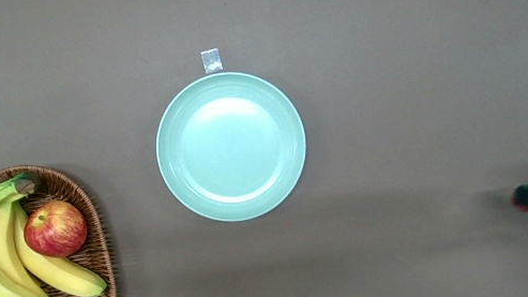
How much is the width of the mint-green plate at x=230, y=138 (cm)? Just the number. 19.7
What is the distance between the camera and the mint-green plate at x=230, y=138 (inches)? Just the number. 22.4
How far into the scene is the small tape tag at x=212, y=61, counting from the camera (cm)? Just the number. 56.2
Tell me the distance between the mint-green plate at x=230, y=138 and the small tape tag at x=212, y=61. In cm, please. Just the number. 10.7
